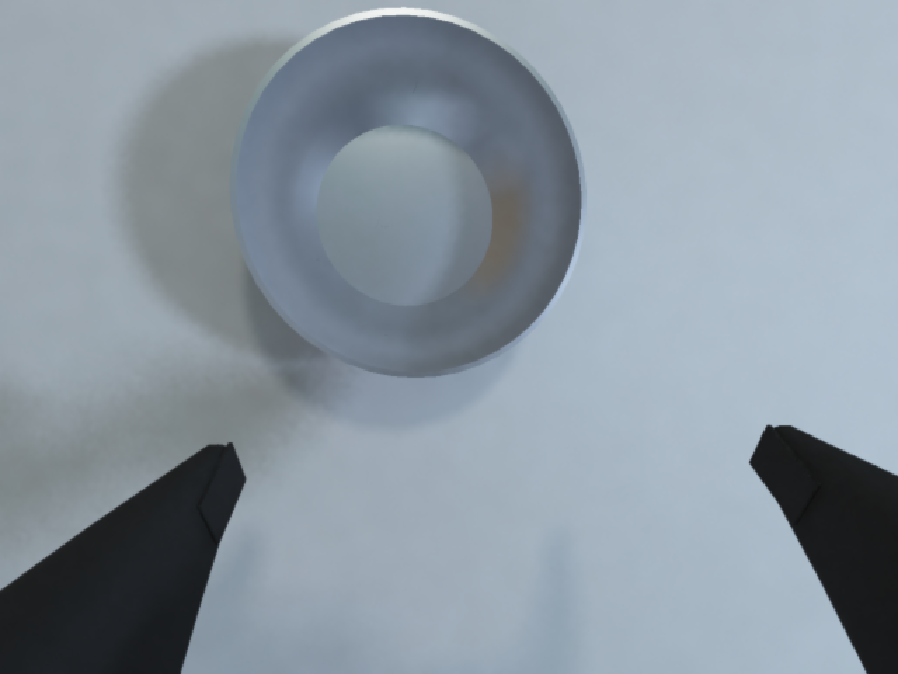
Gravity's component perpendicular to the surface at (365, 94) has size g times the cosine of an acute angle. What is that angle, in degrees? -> 46 degrees
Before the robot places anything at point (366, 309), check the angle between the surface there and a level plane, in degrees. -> 39 degrees
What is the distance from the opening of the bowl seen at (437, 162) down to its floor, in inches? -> 1.2 in
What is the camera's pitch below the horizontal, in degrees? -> 77 degrees
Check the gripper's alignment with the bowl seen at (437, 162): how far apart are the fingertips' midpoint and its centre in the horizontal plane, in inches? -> 2.2 in
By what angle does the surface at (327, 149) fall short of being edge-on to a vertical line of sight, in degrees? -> 52 degrees
